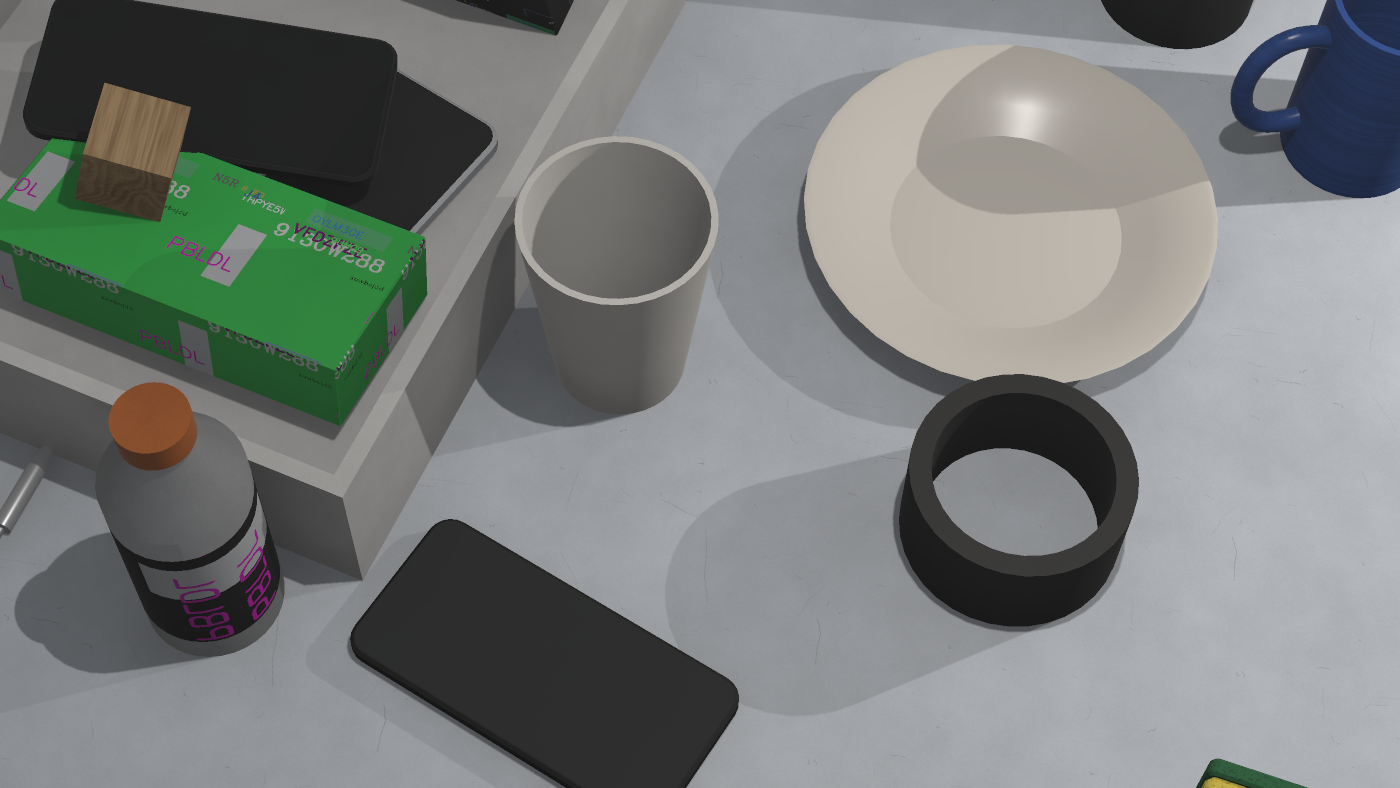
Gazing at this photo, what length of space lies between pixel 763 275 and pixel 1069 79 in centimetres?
17.6

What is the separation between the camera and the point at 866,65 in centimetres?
114.5

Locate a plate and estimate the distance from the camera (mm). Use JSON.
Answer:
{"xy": [1011, 214], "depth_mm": 1098}

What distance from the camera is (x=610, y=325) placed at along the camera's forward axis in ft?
3.160

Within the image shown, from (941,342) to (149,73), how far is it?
1.228 feet

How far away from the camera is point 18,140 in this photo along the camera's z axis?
111.1cm

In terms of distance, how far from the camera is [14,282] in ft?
3.418

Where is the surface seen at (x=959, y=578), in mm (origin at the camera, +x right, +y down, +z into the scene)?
(106, 75, 976)

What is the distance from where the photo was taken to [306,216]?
1.040 metres

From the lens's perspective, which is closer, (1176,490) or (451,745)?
(451,745)

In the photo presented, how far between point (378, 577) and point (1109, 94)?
40.7cm

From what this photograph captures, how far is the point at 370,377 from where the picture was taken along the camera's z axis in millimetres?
1034

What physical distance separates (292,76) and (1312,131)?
0.465 metres

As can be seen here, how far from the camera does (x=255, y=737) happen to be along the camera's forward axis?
3.174 feet

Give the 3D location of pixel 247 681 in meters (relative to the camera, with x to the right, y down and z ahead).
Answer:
(-0.186, 0.118, 0.980)

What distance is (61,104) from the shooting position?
1060 mm

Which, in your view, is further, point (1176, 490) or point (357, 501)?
point (1176, 490)
